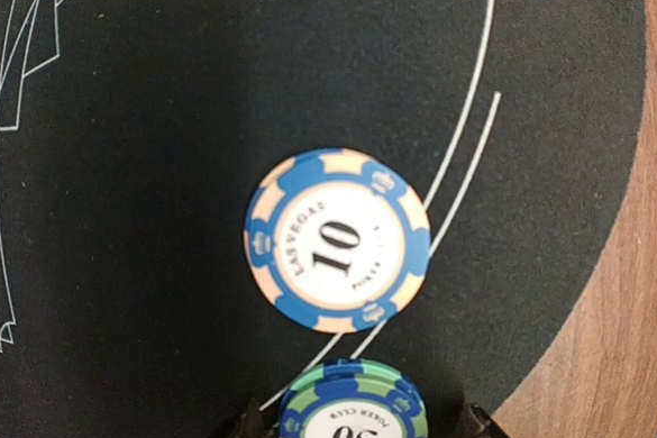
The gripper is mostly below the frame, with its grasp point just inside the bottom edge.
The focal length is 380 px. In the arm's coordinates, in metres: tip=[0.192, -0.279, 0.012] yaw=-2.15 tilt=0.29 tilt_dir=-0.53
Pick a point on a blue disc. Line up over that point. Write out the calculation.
Blue disc: pixel (338, 228)
Going straight down, the gripper lands at: (358, 424)
Gap right in the picture: about -0.005 m
Gap up in the picture: about 0.054 m
Picture right, in the arm's axes = (cos(yaw), sin(yaw)) = (cos(-2.15), sin(-2.15)) = (-0.547, -0.837)
Picture up, in the arm's axes = (-sin(yaw), cos(yaw)) = (0.837, -0.547)
Move = gap right * picture right + gap up * picture up = -0.005 * (-0.547, -0.837) + 0.054 * (0.837, -0.547) = (0.048, -0.025) m
Target = tip + move = (0.192, -0.279) + (0.048, -0.025) = (0.240, -0.304) m
Distance to move = sqrt(0.048^2 + (-0.025)^2) = 0.054 m
Already lined up (within 0.02 m)? 0.054 >= 0.02, so no
